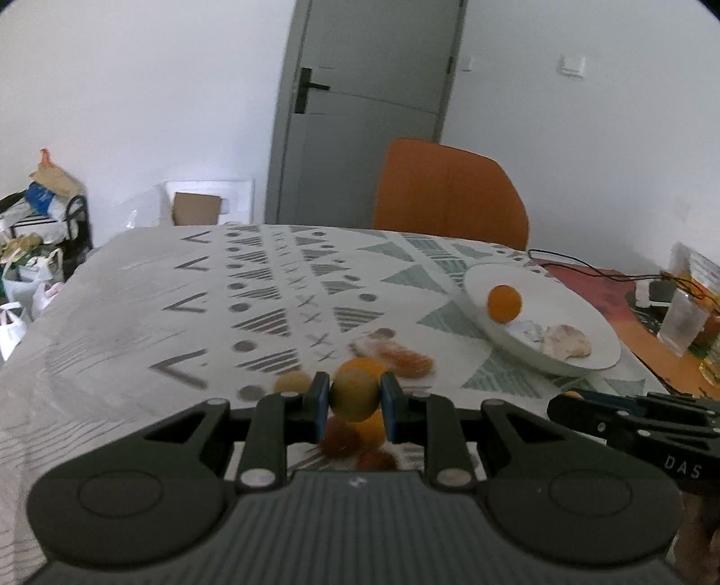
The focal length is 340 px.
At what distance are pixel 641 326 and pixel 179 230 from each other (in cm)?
79.4

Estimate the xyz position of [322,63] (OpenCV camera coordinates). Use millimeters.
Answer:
(-162, -1122, 1293)

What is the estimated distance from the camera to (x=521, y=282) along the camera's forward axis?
0.401 meters

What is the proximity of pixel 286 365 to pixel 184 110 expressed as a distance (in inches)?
61.34

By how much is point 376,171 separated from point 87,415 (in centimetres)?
171.4

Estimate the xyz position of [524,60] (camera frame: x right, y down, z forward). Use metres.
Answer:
(0.691, -0.991, 0.989)

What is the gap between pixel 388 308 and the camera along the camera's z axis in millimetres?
334

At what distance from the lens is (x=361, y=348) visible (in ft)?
0.882

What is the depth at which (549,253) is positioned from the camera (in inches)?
28.00

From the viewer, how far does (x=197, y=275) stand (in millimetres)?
331

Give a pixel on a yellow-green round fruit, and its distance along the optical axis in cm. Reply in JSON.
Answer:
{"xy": [354, 391], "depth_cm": 13.1}

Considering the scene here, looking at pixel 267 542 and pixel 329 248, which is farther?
pixel 329 248

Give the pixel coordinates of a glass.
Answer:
(681, 322)

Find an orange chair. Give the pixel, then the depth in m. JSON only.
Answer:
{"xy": [449, 196], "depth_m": 0.834}

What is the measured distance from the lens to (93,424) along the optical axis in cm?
15.5

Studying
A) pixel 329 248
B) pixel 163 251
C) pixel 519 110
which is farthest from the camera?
pixel 519 110

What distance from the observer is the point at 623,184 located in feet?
2.353

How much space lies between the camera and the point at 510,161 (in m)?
1.192

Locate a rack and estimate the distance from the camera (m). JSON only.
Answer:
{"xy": [79, 225], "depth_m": 1.227}

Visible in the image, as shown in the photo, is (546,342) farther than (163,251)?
No

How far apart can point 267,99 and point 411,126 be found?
0.753 metres
